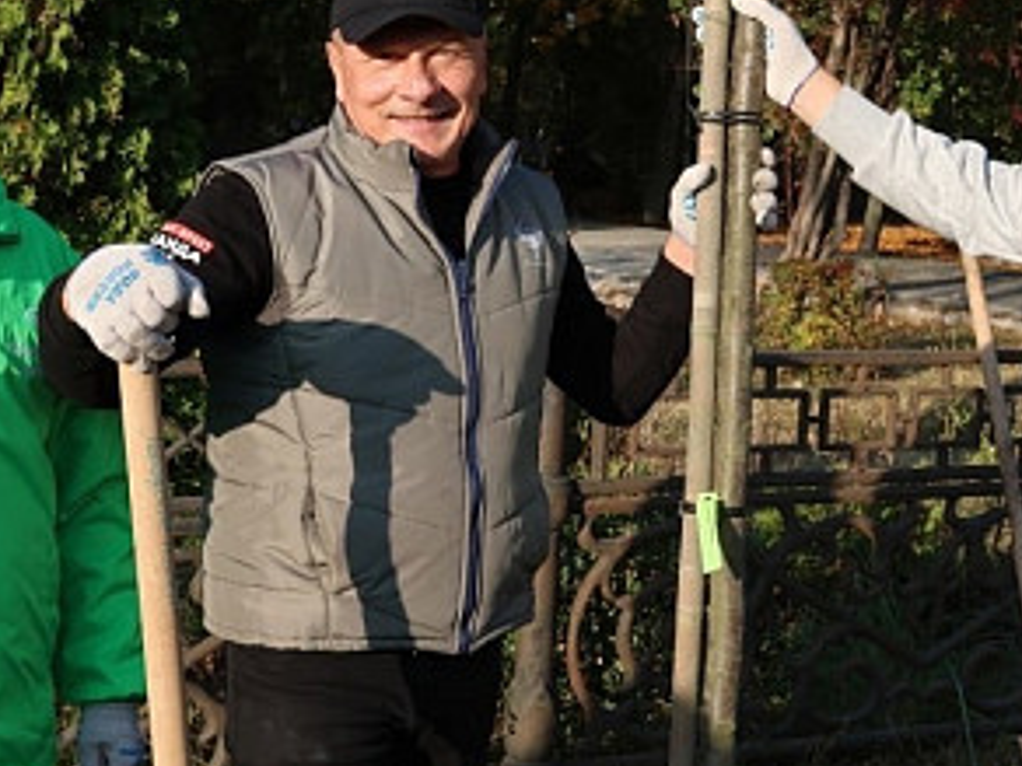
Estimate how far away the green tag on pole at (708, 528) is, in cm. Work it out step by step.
Edge pixels: (705, 491), (712, 575)
Actual size: about 11.7 cm
Apparent size = sqrt((712 - 705)^2 + (575 - 491)^2) = 84 px
Focal length: about 1940 px
Distance from the camera = focal length * actual size / apparent size = 1940 * 11.7 / 84 = 270.2 cm
